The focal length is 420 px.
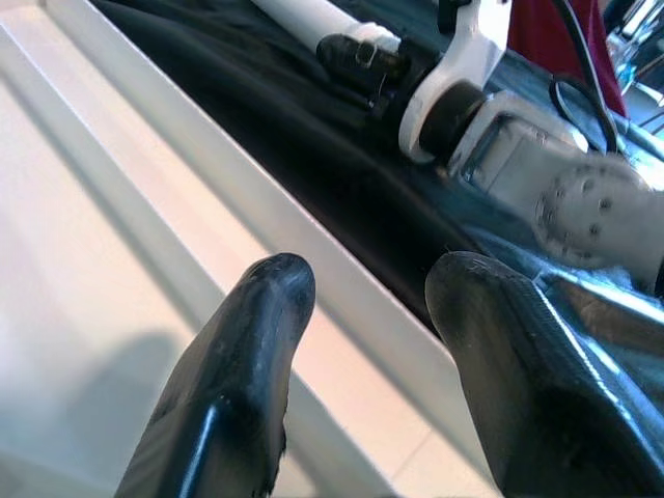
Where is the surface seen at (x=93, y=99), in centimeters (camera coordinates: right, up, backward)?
(-13.0, 8.0, -22.2)

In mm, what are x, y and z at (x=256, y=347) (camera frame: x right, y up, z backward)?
(-13, -15, -65)

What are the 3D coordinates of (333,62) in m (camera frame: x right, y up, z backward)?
(-0.003, 0.127, -0.287)

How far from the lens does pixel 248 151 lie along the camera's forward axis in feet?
0.80

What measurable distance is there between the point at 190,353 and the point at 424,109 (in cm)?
22.0

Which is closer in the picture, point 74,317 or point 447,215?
point 74,317

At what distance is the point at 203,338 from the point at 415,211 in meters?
0.17

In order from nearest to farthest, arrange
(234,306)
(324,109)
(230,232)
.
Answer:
(234,306) → (230,232) → (324,109)

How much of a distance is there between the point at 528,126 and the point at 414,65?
77 millimetres

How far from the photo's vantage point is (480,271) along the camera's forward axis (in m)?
0.08

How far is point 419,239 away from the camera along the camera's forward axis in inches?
8.48

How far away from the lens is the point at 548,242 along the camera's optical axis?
22.4cm

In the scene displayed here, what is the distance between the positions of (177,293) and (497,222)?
18.2 cm

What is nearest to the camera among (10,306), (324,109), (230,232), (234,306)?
(234,306)

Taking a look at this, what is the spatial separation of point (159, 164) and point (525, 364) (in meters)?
0.20

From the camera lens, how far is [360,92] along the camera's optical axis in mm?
283

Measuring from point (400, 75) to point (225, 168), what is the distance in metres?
0.12

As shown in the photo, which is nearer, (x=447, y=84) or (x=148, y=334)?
(x=148, y=334)

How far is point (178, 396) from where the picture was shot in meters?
0.06

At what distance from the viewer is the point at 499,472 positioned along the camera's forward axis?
6.9 cm

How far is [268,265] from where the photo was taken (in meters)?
0.09

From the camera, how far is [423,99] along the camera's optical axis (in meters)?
0.25

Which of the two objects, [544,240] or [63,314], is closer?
[63,314]
